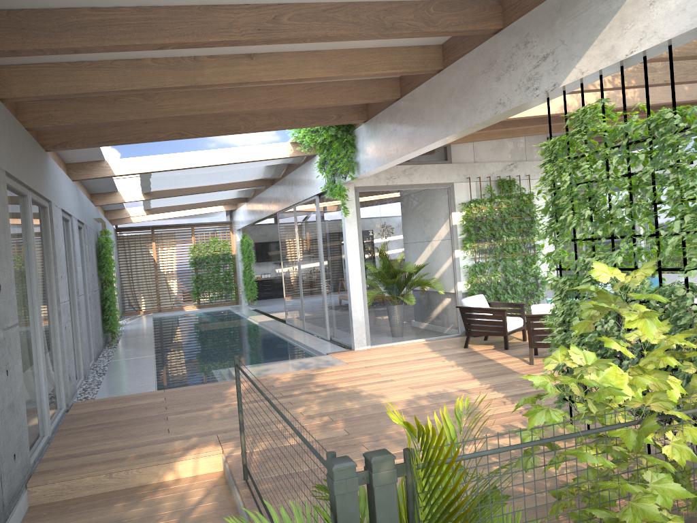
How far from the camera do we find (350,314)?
9.85 m

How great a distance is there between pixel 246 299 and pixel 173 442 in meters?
15.7

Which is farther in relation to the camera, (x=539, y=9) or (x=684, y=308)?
(x=539, y=9)

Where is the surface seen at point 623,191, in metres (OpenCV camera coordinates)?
(1.83, -0.46, 4.01)

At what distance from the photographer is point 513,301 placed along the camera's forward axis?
10.5 meters

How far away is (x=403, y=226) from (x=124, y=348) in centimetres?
643

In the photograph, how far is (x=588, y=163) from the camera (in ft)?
14.4

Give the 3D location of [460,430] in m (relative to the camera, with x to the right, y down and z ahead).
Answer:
(0.44, 0.66, 2.35)

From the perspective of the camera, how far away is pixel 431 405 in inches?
238

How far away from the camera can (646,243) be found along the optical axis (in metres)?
3.93

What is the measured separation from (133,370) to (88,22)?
658cm

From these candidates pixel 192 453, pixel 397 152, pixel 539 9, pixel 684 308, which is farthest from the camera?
pixel 397 152

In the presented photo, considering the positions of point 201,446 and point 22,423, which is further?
point 201,446

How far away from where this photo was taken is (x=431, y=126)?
6588 mm

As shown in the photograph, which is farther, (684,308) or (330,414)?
(330,414)

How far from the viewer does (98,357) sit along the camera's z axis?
11.2 metres

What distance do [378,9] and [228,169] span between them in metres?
7.34

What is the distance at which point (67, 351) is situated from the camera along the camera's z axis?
7.46m

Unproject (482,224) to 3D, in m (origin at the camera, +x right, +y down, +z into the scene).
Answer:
(2.31, -0.64, 10.38)

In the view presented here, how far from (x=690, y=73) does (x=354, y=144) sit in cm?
444

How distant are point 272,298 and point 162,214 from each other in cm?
581

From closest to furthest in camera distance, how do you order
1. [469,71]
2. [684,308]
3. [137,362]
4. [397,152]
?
[684,308] < [469,71] < [397,152] < [137,362]

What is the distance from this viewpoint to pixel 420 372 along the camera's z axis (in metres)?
7.69
